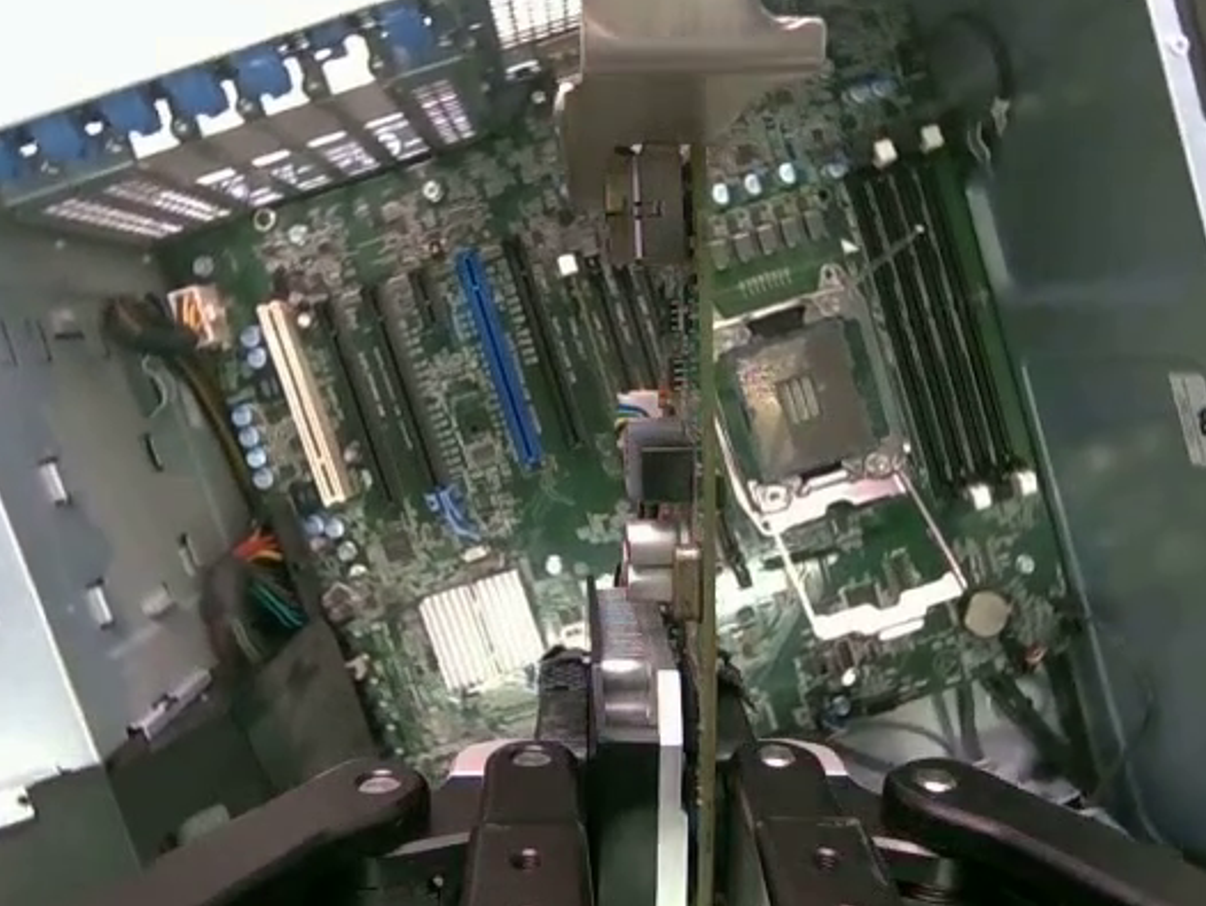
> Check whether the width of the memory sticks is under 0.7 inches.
No
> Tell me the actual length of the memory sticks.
5.4 inches end to end.
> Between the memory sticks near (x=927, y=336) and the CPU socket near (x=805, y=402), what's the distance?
Looks like 2.3 inches.
